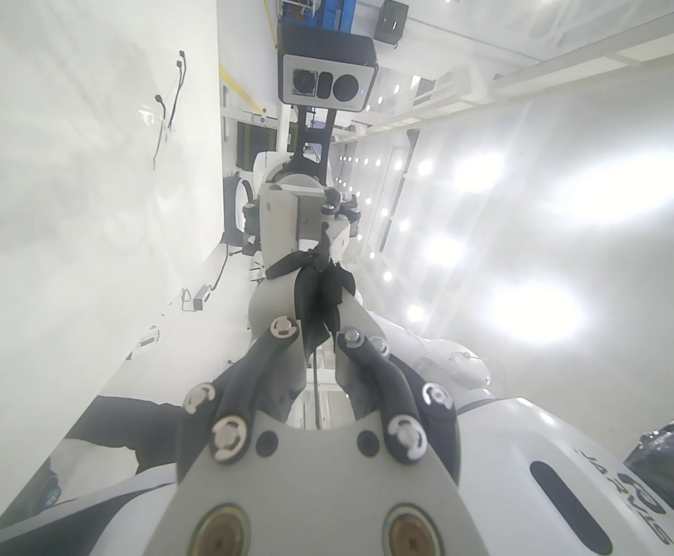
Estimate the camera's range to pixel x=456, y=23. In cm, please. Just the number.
468
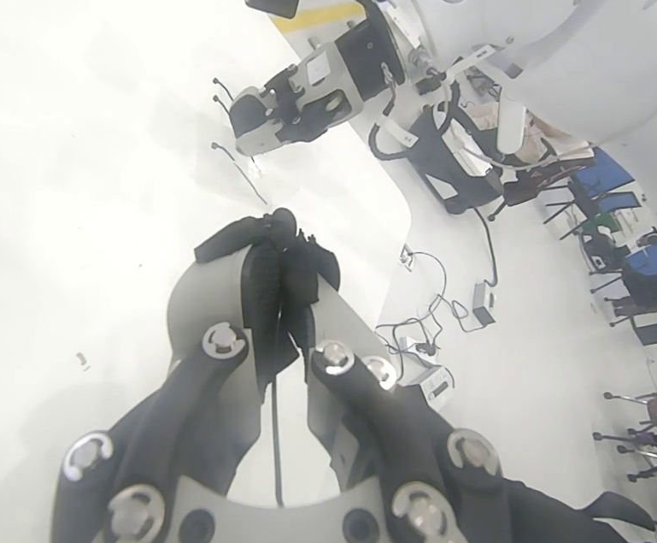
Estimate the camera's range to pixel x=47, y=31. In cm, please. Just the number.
28
